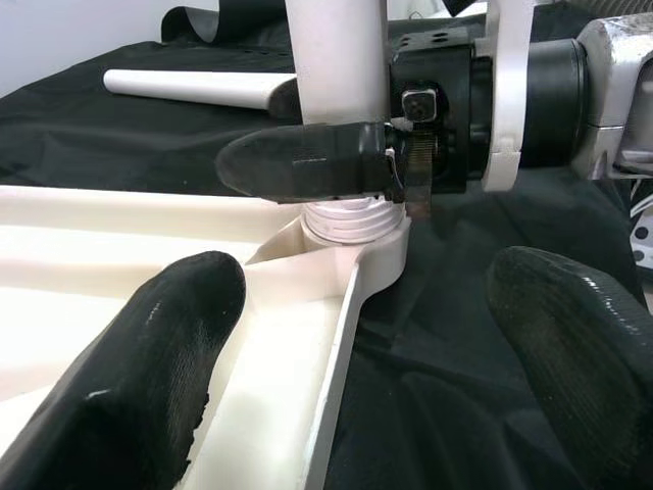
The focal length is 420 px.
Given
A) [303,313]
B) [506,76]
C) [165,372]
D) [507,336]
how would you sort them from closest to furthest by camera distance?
1. [165,372]
2. [507,336]
3. [506,76]
4. [303,313]

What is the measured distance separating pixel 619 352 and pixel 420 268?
16.2 cm

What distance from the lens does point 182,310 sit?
2.77 inches

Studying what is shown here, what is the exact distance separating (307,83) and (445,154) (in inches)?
2.17

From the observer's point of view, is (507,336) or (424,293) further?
(424,293)

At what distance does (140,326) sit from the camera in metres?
0.06

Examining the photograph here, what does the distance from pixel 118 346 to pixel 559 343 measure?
2.89 inches

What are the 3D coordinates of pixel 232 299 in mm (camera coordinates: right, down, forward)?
(-22, 12, 93)

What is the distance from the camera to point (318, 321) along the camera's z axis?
0.19 meters

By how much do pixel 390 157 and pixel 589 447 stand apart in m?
0.10

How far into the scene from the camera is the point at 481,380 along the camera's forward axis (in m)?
0.17

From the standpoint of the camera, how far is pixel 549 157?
152 mm

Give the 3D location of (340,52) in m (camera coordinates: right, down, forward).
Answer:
(0.004, -0.064, 0.136)

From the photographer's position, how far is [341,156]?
0.13 m

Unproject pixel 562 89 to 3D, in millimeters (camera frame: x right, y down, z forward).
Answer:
(80, -53, 139)

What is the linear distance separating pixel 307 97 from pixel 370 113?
0.02 meters

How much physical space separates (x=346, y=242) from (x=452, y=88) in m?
0.08

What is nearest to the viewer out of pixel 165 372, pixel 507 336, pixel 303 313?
pixel 165 372

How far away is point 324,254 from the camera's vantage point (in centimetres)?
18.2

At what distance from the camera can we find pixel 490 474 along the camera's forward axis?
0.469ft

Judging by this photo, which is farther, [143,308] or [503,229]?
[503,229]

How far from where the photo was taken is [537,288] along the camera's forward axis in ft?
0.26
